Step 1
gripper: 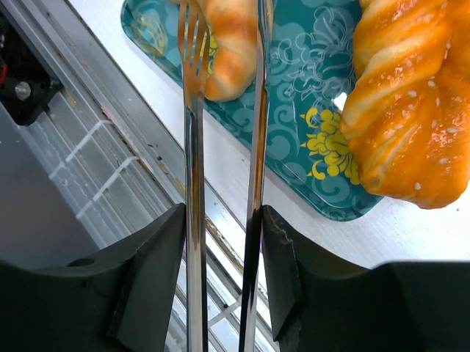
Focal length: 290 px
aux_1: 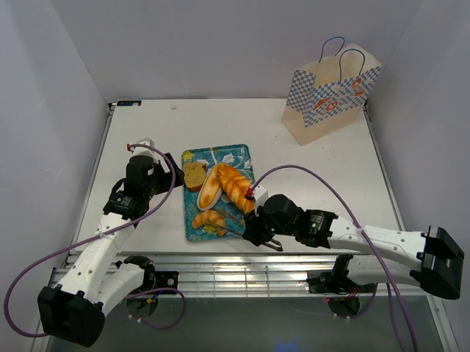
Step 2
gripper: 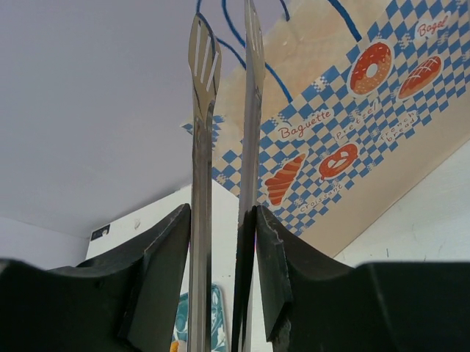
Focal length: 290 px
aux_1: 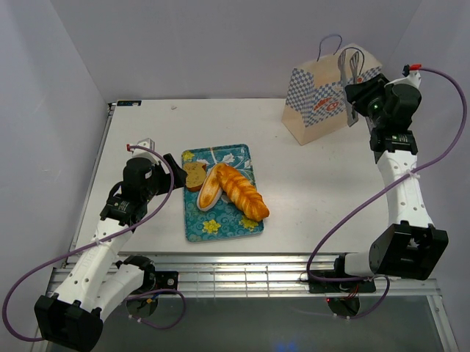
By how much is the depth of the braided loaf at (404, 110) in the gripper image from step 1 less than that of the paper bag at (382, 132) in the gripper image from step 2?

17.0 cm

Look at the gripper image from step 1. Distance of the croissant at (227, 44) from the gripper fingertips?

Approx. 11.8 cm

